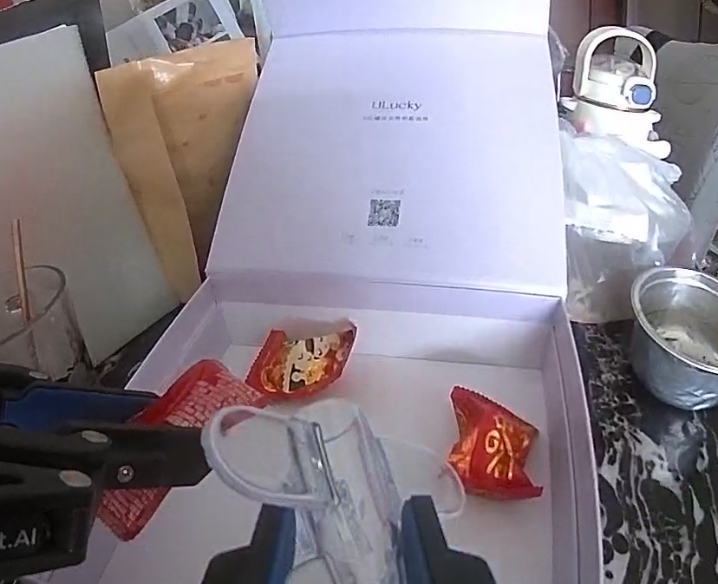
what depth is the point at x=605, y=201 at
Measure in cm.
About 31.3 cm.

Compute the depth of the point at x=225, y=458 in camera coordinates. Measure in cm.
12.2 cm.

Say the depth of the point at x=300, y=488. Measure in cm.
12.0 cm.

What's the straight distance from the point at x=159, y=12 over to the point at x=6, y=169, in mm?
That's roughly 405 mm.

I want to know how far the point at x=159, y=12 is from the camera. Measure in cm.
Estimated at 58.1 cm.

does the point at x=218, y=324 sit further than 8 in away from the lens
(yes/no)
yes

